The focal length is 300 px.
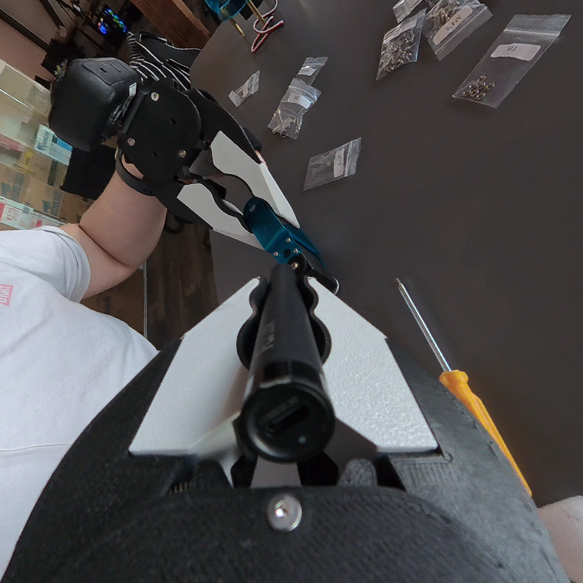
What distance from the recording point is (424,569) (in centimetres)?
4.2

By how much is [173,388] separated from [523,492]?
7.9 cm

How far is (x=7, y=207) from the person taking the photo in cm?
226.0

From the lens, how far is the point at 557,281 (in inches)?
6.77

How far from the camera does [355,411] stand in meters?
0.070

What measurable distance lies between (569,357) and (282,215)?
21.6 cm

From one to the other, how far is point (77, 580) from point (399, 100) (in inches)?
13.76

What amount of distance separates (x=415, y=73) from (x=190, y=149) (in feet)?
0.700

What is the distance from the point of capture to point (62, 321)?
29.6cm

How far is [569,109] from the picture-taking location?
0.641 ft

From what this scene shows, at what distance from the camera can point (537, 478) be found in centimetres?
15.1

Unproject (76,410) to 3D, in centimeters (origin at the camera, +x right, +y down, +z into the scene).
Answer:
(-18.7, 10.4, 25.0)

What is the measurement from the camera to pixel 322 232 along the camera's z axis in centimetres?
29.3

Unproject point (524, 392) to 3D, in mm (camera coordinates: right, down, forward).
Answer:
(131, 57, 165)

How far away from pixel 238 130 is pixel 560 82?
22.4 cm

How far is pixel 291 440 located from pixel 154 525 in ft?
0.092

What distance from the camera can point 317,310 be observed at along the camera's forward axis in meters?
0.109

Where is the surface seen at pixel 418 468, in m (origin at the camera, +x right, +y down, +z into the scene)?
(0.026, 0.036, 0.059)
